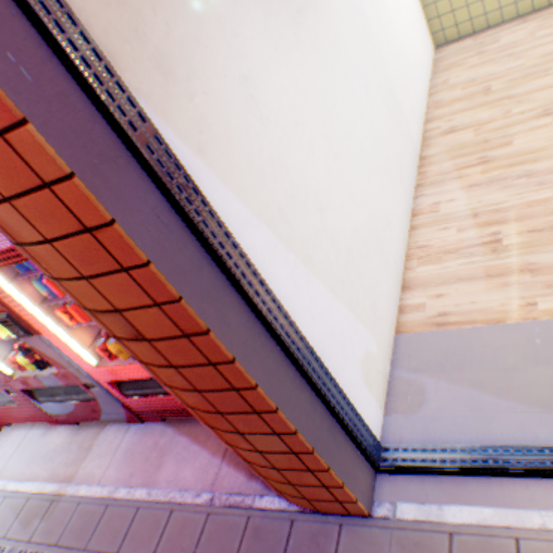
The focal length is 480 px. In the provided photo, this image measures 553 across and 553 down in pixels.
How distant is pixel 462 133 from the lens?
5483 millimetres

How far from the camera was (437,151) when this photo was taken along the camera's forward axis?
216 inches

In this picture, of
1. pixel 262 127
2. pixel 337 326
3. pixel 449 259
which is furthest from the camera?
pixel 449 259

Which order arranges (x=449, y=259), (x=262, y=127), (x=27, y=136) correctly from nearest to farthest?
(x=27, y=136) → (x=262, y=127) → (x=449, y=259)

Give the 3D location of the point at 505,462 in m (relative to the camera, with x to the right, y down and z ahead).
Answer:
(1.31, 1.05, 2.67)

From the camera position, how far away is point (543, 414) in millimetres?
2814

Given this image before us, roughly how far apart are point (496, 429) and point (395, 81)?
3.90m

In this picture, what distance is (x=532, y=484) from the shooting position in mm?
2597

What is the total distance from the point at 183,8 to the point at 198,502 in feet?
10.7

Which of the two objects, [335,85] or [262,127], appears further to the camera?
[335,85]

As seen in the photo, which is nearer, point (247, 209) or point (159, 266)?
point (159, 266)

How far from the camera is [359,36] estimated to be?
431cm

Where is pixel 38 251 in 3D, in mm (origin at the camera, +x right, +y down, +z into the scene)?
(-903, -104, 1935)

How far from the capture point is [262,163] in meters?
2.52

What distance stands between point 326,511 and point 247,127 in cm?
236

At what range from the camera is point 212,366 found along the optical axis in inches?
84.8

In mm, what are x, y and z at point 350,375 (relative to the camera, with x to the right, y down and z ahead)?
(480, 617, 3035)

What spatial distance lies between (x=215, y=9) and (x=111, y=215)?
137cm

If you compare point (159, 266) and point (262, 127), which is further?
point (262, 127)

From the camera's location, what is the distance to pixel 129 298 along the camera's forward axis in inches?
76.7

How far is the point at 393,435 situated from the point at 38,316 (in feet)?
8.89

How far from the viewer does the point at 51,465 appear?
4.86m

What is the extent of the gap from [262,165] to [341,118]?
54.0 inches
